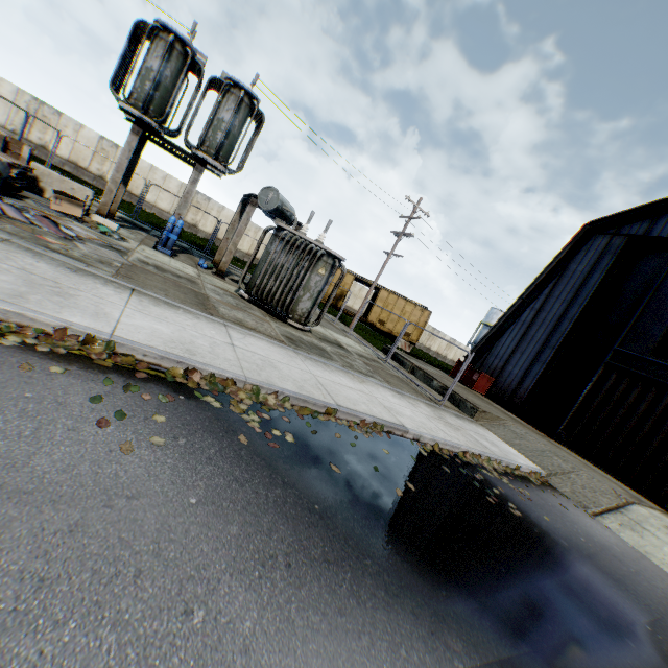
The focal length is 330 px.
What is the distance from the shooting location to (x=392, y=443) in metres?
6.50

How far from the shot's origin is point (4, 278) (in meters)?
4.28

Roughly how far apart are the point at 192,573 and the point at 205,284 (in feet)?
31.9

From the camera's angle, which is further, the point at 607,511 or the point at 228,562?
the point at 607,511

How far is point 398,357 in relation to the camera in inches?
684

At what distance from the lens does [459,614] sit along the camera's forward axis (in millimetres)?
3109

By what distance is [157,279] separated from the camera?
27.1ft

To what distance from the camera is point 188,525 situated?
8.31ft

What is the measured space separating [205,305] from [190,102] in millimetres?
8456

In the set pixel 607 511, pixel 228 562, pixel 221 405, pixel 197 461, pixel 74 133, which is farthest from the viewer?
pixel 74 133

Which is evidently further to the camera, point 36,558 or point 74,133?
point 74,133

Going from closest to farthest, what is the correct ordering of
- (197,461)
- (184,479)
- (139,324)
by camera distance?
(184,479)
(197,461)
(139,324)

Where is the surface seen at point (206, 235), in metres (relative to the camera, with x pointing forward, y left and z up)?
(30.62, 11.72, 9.04)

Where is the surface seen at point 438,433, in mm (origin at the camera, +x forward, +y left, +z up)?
(8133, -2554, -2427)

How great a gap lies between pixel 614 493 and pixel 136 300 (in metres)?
14.2

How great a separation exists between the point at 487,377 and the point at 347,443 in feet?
51.7

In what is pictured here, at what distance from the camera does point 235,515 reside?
2.86 metres

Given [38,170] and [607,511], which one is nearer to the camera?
[607,511]

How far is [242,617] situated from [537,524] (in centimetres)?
639

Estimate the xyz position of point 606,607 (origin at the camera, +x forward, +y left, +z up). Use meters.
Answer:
(4.67, -3.81, -3.83)

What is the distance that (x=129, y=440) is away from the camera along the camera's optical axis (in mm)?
3025

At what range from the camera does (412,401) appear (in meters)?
10.2

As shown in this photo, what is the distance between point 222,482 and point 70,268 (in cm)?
512
